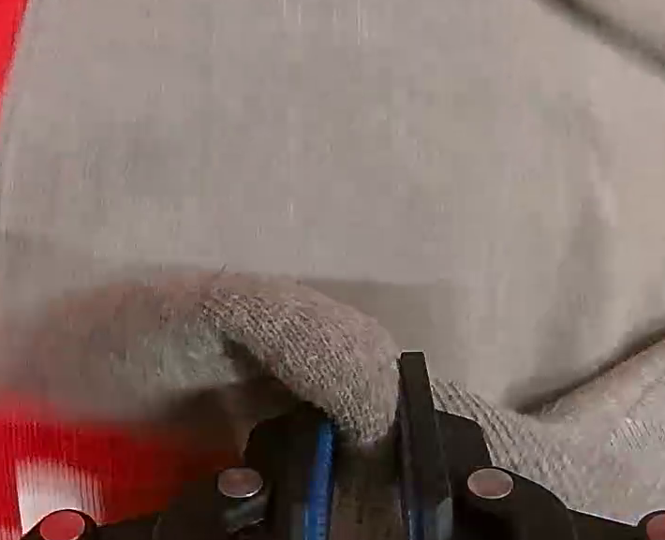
Estimate the distance that separates point column 364, row 404 and point column 219, row 250.
Options: 5 inches | 3 inches | 7 inches | 9 inches

3 inches

Which is nearer in depth, point column 364, row 404 or point column 219, row 250?
Options: point column 364, row 404 | point column 219, row 250

point column 364, row 404

Can you tell how far point column 32, row 54 is from the camera?
Options: 6 inches | 3 inches

6 inches

